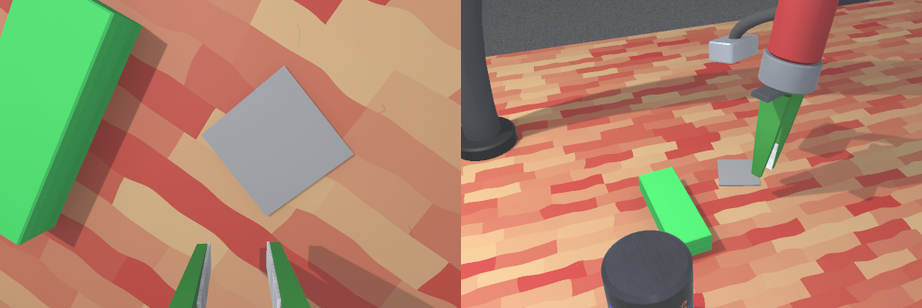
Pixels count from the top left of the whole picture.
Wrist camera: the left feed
Question: What's the planar correction from the current tool axis to the block at <53, 94>, in inches? No need to be exact. Say it as you would aloud.
Answer: three inches to the left and three inches up

Question: Is the robot's tool lined up with the tile at <276, 142>, allowing 1 inch of error?
Answer: no

Question: Along the tool's pointing axis, how far past the tip is the block at <53, 94>, in inches? No need to be exact. Say it as you would aloud.
Answer: one inch

